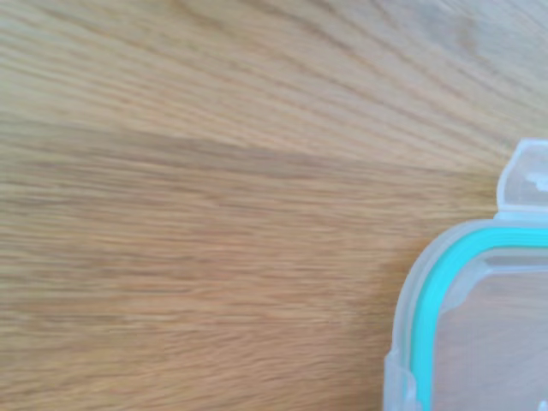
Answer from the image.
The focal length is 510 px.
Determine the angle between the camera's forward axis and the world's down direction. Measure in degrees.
24°.
